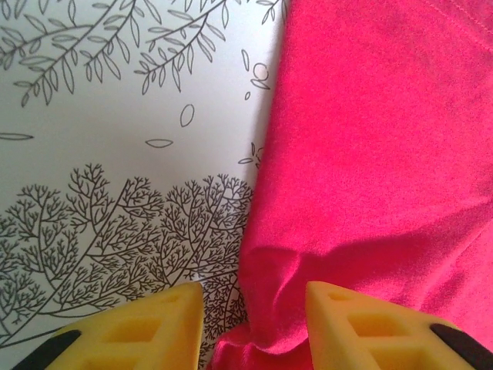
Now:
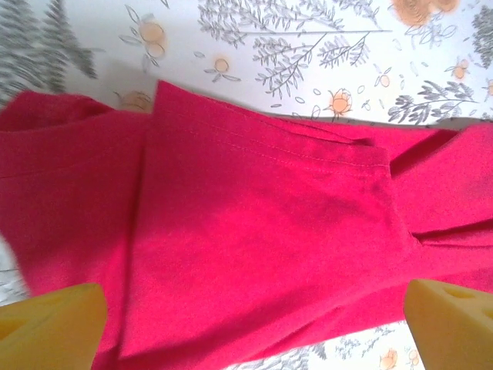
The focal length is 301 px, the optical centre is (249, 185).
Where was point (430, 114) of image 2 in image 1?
out of view
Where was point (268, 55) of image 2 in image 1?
out of view
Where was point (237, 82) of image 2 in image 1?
out of view
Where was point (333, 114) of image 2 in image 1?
out of view
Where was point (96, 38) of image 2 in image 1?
out of view
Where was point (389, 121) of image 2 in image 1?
out of view
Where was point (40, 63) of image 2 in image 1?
out of view
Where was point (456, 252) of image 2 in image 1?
out of view
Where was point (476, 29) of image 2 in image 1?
out of view
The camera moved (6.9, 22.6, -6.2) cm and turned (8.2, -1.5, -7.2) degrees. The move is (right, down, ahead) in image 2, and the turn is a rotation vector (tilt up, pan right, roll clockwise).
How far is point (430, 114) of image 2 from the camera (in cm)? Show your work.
Match in image 1: out of view, so can't triangulate
Estimated depth ~ 25.1 cm
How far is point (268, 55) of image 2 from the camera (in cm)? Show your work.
Match in image 1: out of view, so can't triangulate
Estimated depth ~ 19.6 cm
